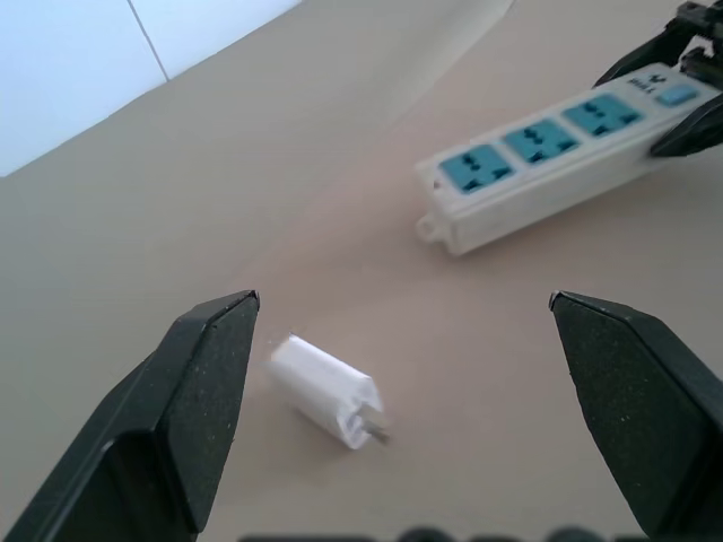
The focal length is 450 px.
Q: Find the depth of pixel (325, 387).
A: It's about 19.7 centimeters away.
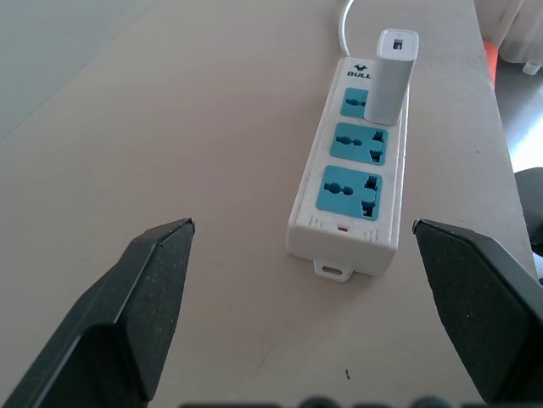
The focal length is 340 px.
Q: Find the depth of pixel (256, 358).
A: It's about 17.0 centimeters away.
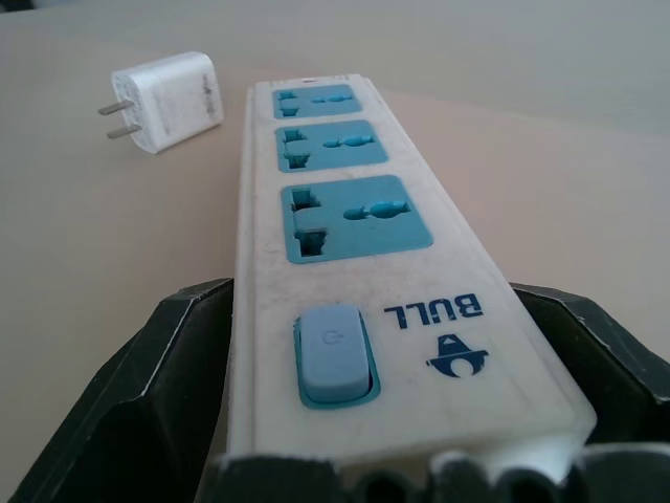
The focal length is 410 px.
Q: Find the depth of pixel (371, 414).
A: It's about 6.1 centimeters away.
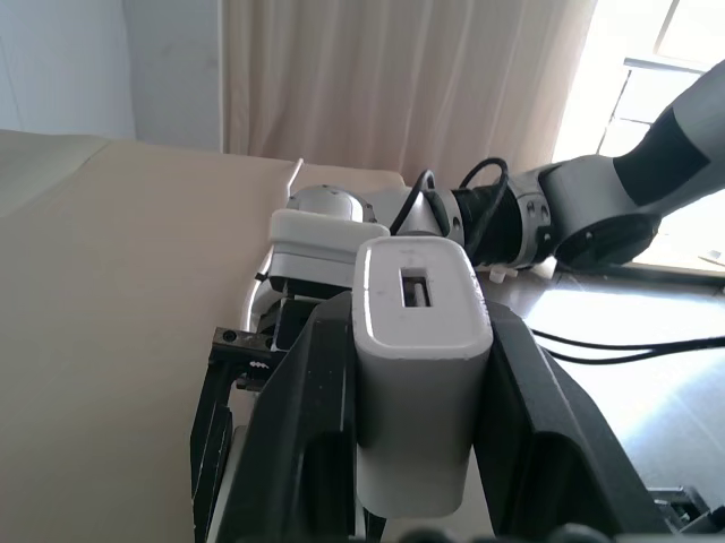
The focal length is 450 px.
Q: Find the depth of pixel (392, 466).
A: It's about 8.3 centimeters away.
